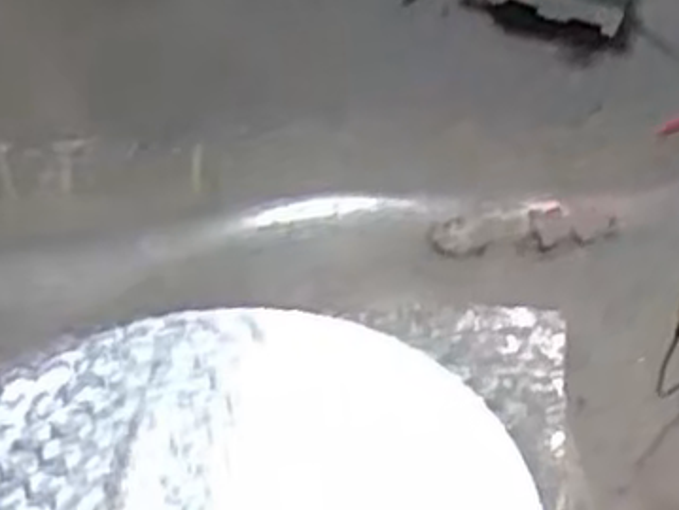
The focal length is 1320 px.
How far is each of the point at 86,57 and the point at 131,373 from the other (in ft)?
0.380

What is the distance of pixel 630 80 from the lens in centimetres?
34.9

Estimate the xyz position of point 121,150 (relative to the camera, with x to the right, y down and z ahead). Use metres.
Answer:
(-0.052, -0.025, 0.327)

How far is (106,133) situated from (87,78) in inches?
0.78

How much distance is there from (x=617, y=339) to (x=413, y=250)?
0.165 ft

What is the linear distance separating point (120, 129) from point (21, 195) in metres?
0.033

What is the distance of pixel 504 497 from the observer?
0.771 feet

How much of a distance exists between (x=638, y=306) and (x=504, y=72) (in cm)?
8.2

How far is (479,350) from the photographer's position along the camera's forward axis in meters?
0.269

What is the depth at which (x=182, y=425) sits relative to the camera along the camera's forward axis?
0.253m

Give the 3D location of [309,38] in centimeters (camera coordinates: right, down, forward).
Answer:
(-0.8, -5.6, 35.3)

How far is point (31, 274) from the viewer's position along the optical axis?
293mm

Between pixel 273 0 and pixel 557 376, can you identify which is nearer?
pixel 557 376

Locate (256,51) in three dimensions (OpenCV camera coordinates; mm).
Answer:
(-21, -53, 350)

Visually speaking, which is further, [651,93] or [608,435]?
[651,93]

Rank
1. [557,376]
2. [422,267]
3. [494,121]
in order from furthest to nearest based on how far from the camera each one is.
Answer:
[494,121]
[422,267]
[557,376]

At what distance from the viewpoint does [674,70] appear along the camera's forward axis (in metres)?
0.350

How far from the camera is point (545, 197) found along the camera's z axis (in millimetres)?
315

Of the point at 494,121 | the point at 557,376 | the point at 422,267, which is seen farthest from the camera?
the point at 494,121

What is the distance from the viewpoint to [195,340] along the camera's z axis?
0.879ft

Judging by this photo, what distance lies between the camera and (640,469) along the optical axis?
268mm

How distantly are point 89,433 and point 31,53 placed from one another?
0.131m

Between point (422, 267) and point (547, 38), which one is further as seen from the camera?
point (547, 38)
